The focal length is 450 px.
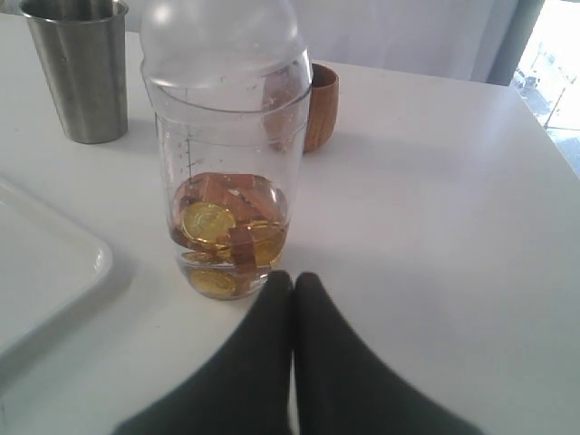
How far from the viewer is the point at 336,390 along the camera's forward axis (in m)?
0.066

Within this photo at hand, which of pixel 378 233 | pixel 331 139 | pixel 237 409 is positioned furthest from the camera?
pixel 331 139

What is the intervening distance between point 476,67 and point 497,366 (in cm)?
60.5

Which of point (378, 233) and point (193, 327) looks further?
point (378, 233)

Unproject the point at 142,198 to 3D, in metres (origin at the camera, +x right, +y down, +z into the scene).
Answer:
(-0.129, 0.000, 0.395)

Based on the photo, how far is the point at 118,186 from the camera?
405 millimetres

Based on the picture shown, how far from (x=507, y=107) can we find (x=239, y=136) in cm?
54.7

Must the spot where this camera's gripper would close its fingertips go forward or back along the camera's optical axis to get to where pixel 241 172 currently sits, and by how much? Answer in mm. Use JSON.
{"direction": "forward", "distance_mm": 117}

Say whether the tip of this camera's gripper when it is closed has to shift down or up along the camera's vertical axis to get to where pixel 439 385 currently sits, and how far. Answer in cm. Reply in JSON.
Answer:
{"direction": "down", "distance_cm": 8.3}

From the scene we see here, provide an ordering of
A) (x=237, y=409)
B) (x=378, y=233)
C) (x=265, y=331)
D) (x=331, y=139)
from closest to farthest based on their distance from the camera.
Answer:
(x=237, y=409) → (x=265, y=331) → (x=378, y=233) → (x=331, y=139)

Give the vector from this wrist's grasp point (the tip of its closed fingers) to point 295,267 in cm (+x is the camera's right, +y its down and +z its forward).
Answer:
(0.4, 2.0, 22.7)

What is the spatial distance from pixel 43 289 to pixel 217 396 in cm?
29.0

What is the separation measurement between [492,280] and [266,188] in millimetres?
214

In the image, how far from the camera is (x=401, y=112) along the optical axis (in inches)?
23.30

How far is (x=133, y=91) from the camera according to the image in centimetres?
55.8

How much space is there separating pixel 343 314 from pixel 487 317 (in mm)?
107

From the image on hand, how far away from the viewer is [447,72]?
76.7 cm

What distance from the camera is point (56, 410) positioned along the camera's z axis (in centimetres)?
24.5

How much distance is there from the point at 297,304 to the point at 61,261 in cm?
28.4

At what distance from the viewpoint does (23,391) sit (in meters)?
0.251

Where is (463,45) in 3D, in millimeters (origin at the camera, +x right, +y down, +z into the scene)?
(285, -250, 736)

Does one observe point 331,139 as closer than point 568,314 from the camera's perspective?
No

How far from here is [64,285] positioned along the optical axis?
0.310 meters

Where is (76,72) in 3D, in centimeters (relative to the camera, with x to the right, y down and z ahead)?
(-18.9, -11.3, 40.2)

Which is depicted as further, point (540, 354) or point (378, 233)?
point (378, 233)

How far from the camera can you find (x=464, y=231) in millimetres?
406

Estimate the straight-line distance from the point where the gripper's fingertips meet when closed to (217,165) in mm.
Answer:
126
